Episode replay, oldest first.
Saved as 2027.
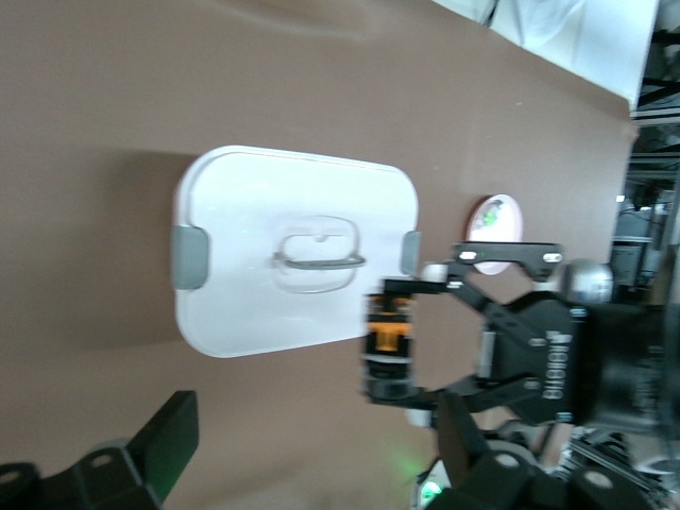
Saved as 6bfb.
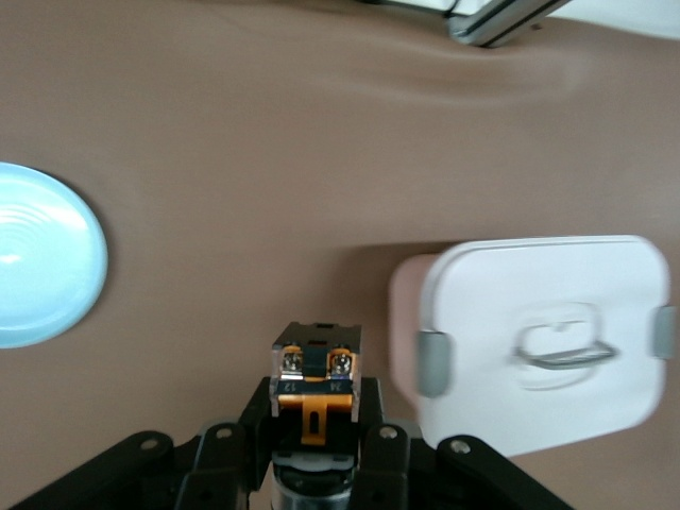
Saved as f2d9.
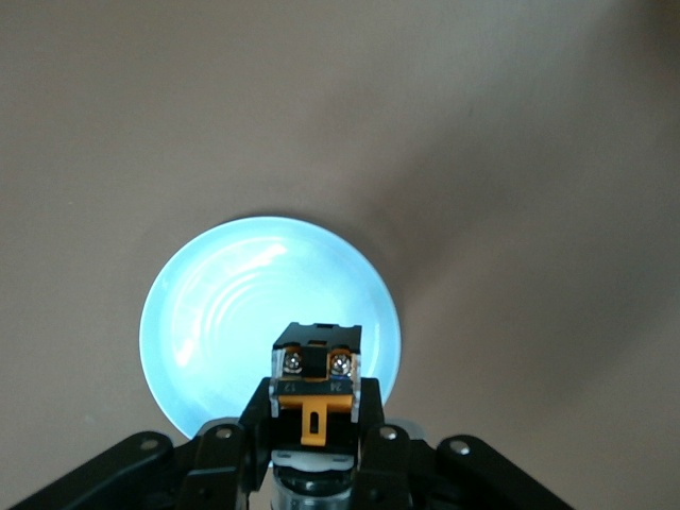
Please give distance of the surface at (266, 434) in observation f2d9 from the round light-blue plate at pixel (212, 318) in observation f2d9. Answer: 0.182 m
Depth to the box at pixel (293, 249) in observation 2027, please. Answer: 0.487 m
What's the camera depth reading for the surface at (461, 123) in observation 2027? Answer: 0.826 m
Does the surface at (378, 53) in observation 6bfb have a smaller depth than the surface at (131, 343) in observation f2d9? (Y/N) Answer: N
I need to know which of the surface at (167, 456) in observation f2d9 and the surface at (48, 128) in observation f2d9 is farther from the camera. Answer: the surface at (48, 128) in observation f2d9
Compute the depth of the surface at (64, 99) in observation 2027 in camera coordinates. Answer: 0.462 m
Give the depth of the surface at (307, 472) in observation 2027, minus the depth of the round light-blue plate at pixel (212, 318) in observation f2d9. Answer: 0.463 m
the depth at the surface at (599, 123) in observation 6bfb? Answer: 0.636 m
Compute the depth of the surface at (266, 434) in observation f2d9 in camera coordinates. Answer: 0.134 m
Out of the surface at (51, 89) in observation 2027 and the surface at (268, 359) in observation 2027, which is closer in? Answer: the surface at (51, 89) in observation 2027
